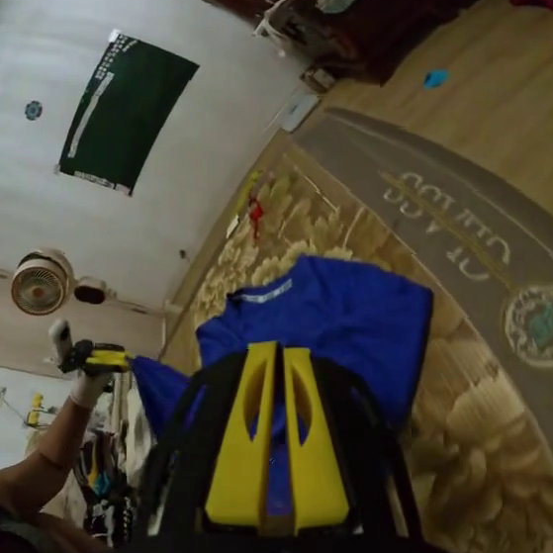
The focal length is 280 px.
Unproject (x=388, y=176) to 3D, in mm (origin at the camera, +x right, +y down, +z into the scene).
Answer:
(189, -182, 464)

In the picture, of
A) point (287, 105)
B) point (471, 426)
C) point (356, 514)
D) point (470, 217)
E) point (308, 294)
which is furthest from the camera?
point (287, 105)

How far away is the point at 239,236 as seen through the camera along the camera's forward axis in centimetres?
80.9

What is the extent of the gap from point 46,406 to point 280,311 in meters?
2.52

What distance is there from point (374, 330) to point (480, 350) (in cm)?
13.9

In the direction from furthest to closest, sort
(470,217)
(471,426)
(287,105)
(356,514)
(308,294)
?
(287,105), (308,294), (470,217), (471,426), (356,514)

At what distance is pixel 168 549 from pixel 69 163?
9.303ft

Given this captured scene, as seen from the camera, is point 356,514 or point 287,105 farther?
point 287,105

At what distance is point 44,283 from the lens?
123.8 cm

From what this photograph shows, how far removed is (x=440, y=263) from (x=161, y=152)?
2448 mm

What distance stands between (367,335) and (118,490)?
1.44 meters

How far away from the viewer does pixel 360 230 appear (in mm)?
458

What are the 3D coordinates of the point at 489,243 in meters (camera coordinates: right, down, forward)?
(0.256, -0.057, 0.289)

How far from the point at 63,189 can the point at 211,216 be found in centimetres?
138.9

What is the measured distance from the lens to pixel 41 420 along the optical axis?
1.62 m

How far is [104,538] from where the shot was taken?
0.80 m

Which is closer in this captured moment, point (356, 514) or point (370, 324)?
point (356, 514)

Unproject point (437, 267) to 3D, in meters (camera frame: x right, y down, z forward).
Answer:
(0.205, -0.021, 0.329)

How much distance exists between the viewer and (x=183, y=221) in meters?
2.62

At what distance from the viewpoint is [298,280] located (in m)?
0.51

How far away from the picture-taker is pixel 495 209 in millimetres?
299

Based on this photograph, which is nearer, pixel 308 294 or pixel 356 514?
pixel 356 514

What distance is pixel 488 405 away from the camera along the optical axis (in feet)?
0.70
